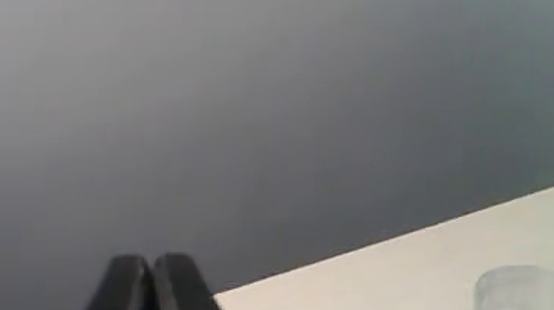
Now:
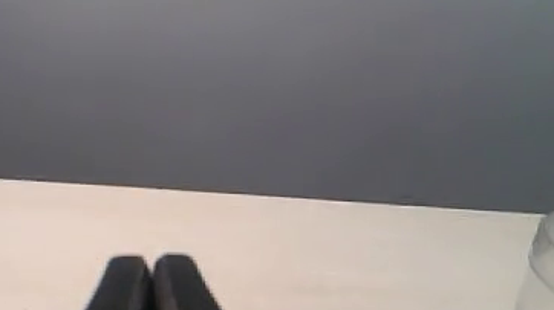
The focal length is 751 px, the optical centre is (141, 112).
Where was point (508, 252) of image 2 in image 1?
[420, 293]
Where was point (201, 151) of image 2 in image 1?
[102, 243]
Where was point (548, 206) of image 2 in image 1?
[446, 176]
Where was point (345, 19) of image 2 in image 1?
[200, 70]
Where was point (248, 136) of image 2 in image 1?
[144, 212]
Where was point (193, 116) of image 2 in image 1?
[83, 213]
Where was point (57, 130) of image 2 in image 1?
out of view
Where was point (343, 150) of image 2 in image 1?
[240, 193]
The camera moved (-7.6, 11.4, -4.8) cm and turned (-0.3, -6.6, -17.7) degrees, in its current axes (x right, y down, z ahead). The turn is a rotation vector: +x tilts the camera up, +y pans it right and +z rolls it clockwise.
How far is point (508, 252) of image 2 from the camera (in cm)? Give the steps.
Same point in image 1: (420, 293)
Lens distortion: small
Without the rotation = (420, 293) rotated by (0.3, 6.6, 17.7) degrees = (449, 390)
Disparity in y = 390 - 252 = 138 px
Pixels from centre = 390 - 112 = 278 px
Depth = (focal length * move down - pixels from centre * move ahead) / disparity = (751 * 11.4 - 278 * (-4.8)) / 138 = (8561.4 - (-1334.4)) / 138 = 9895.8 / 138 = 71.7 cm
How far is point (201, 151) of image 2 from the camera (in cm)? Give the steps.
Same point in image 1: (102, 243)
Lens distortion: small
Without the rotation = (102, 243) rotated by (0.3, 6.6, 17.7) degrees = (150, 234)
Disparity in y = 234 - 151 = 83 px
Pixels from centre = 234 - 112 = 122 px
Depth = (focal length * move down - pixels from centre * move ahead) / disparity = (751 * 11.4 - 122 * (-4.8)) / 83 = (8561.4 - (-585.6)) / 83 = 9147 / 83 = 110.2 cm
